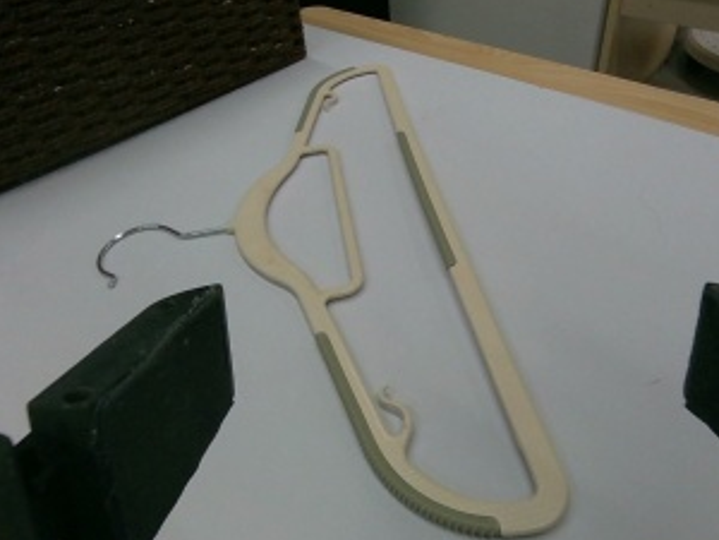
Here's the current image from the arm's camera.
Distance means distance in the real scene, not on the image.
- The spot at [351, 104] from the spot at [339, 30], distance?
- Best guess: 202 mm.
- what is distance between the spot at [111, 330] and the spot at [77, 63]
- roughly 220 mm
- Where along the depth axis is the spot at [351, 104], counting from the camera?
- 436 mm, roughly.
